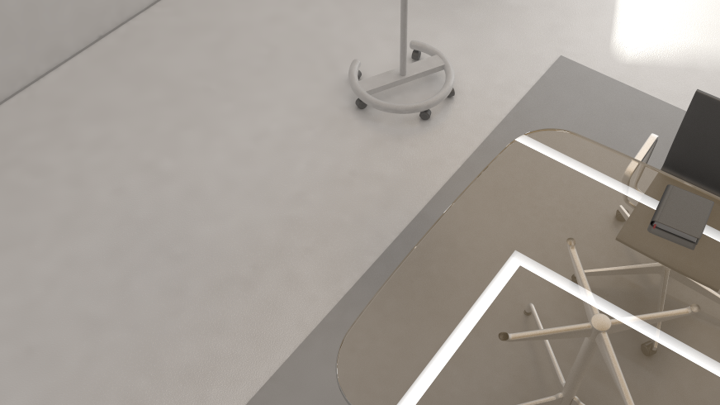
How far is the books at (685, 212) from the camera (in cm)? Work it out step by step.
Opposite edges: (657, 206), (705, 226)
True size ≈ 17.3 cm
Apparent size = sqrt((705 - 657)^2 + (226 - 206)^2) = 52 px
Focal length ≈ 730 px
Distance from the camera = focal length * true size / apparent size = 730 * 17.3 / 52 = 242.9 cm
